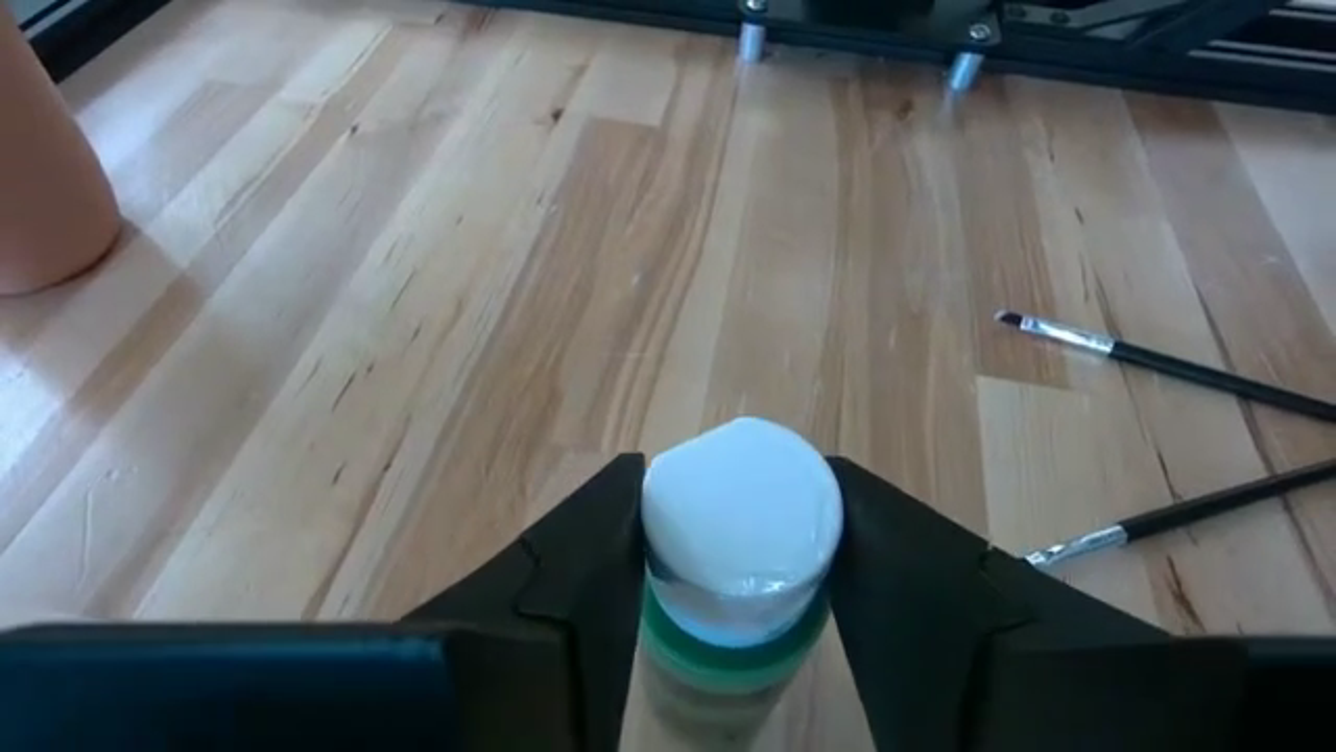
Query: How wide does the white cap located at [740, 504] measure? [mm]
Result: 25
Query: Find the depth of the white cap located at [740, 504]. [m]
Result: 0.089
